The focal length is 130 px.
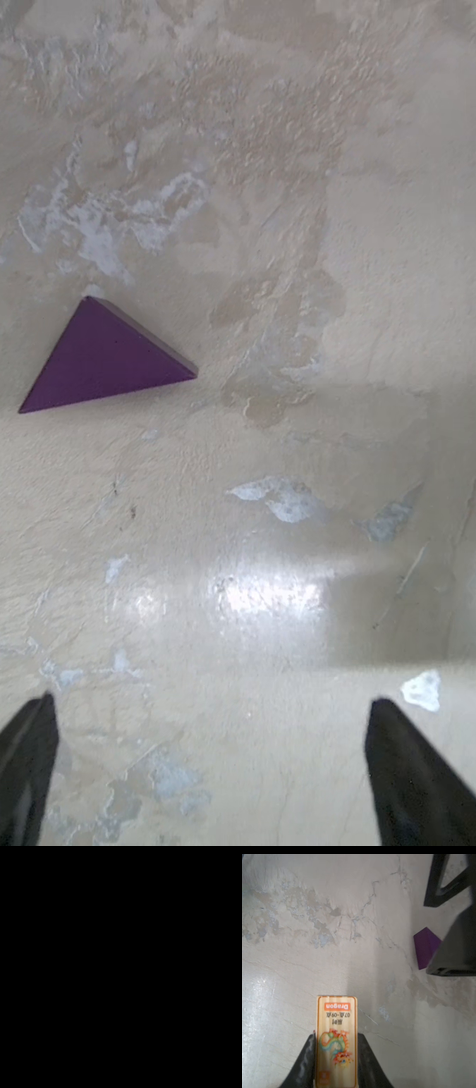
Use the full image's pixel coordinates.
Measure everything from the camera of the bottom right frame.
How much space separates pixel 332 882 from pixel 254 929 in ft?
0.48

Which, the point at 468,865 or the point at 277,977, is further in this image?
the point at 277,977

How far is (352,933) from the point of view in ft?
0.69

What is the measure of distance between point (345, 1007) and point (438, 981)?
20.6 centimetres

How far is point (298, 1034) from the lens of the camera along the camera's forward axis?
156 mm

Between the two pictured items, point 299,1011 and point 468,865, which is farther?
point 299,1011

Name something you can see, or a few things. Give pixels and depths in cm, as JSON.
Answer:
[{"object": "block", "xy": [336, 1026], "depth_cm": 8.7}]

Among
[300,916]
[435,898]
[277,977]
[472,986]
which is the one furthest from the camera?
[472,986]

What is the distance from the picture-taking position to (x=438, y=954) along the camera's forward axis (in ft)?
0.33

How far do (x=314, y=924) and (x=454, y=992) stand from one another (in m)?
0.25

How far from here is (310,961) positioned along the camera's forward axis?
180 mm

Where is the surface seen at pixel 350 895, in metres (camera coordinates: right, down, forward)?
(-0.016, -0.122, 0.227)

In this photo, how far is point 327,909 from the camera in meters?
0.21

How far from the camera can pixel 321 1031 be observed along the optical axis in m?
0.08

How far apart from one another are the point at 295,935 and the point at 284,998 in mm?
86

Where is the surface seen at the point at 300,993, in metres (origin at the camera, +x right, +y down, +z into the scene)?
(-0.080, 0.028, 0.167)

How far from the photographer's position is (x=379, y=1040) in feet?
0.62

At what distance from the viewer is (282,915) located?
7.09 inches
